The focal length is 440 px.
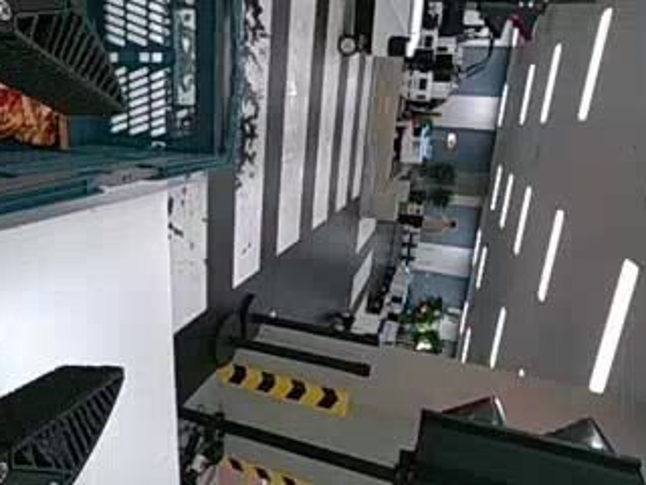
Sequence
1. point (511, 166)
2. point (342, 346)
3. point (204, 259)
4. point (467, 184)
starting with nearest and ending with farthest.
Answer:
point (204, 259), point (342, 346), point (511, 166), point (467, 184)

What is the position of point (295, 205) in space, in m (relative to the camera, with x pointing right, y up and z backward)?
(-0.232, 0.310, -3.626)

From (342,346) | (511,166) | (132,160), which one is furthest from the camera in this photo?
(511,166)

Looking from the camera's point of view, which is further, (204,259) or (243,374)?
(243,374)

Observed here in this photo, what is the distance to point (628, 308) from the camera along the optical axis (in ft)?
11.998

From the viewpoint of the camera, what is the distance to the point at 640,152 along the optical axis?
3916 millimetres

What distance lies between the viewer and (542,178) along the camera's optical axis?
7390mm

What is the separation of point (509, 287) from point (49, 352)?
8781 millimetres

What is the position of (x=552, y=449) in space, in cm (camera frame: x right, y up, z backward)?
(79.4, -72.2, -158.3)

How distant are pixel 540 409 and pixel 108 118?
2.892m

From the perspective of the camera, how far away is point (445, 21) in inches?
348.59

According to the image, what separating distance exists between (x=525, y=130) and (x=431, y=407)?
8.332 meters

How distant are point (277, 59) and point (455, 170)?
39.923ft

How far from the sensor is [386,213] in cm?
685.0

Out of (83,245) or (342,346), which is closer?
(83,245)

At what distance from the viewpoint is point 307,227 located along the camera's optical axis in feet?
13.416

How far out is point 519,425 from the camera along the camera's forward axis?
8.104 feet

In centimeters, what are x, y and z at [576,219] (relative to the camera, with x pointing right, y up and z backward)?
(294.7, 27.3, -533.1)

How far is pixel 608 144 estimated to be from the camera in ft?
15.506

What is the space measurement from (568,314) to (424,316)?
5.274 m

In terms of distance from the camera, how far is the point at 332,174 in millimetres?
4697

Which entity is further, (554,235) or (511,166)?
(511,166)

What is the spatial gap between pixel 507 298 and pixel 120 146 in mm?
8877
